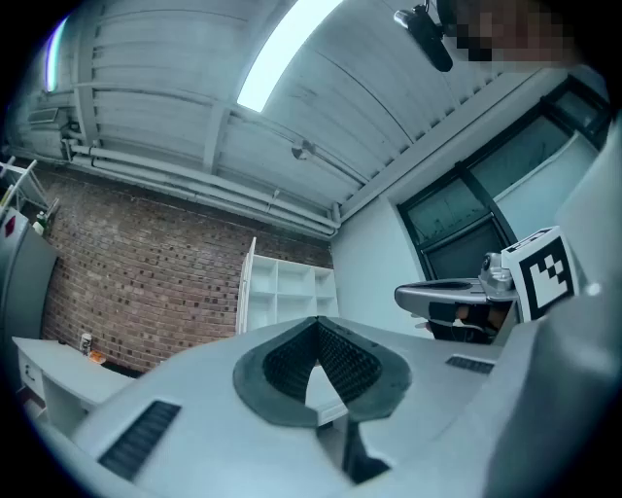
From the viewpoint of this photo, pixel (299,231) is 2.081 m away.
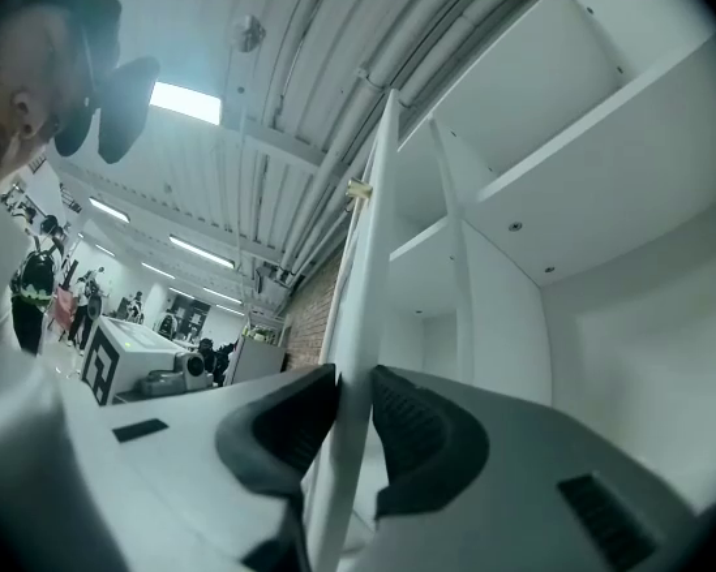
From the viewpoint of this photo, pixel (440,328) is 0.424 m away.
